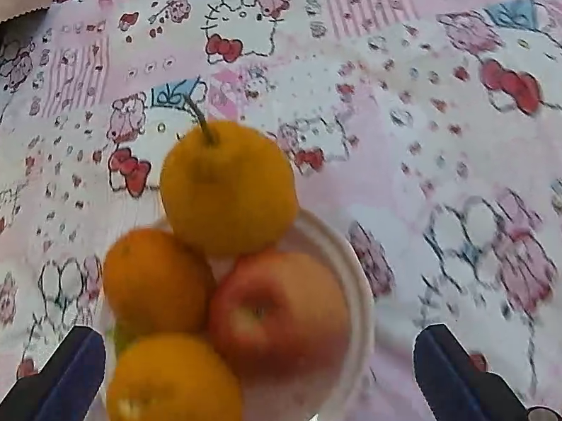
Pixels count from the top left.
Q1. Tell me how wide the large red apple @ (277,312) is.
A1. 8.1 centimetres

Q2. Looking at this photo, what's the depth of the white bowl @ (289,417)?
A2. 25.5 centimetres

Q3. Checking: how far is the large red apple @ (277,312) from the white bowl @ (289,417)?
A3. 8.2 centimetres

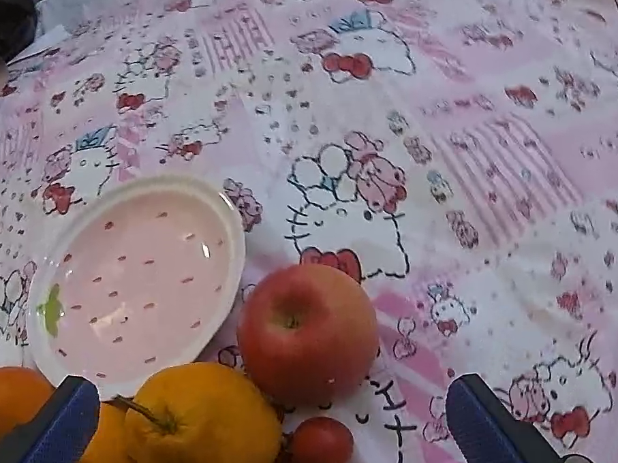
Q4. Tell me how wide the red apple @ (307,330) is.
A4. 7.5 centimetres

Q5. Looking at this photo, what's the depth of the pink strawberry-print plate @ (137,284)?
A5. 33.2 centimetres

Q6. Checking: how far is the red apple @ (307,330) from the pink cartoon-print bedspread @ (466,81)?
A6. 27.4 centimetres

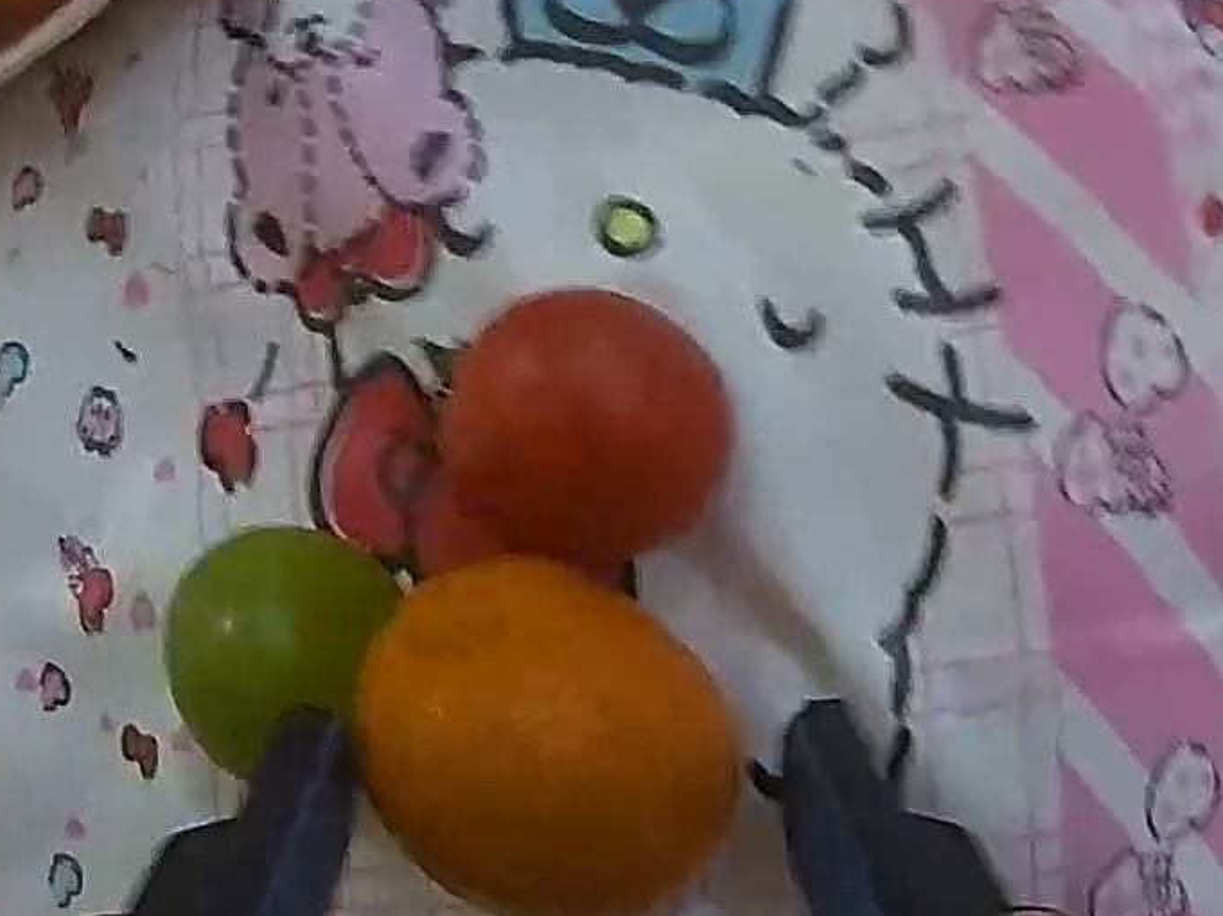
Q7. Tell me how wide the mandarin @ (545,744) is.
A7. 4.2 centimetres

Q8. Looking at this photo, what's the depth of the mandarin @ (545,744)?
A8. 10.5 centimetres

